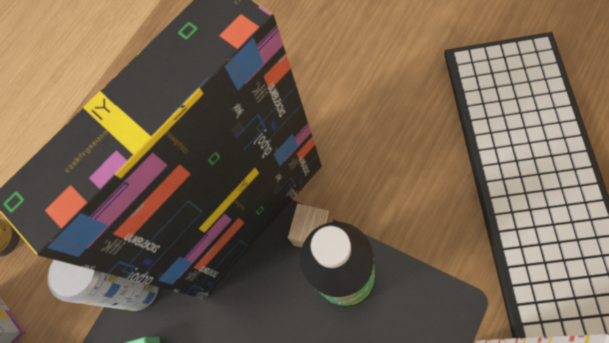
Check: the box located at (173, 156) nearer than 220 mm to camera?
Nope
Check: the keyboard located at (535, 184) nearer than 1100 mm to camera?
Yep
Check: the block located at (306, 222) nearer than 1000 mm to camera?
Yep
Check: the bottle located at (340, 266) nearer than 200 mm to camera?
Nope
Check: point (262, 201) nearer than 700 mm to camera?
Yep
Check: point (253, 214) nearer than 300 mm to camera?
Nope
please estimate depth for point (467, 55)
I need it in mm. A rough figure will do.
~588 mm
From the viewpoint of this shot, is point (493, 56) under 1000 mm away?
Yep
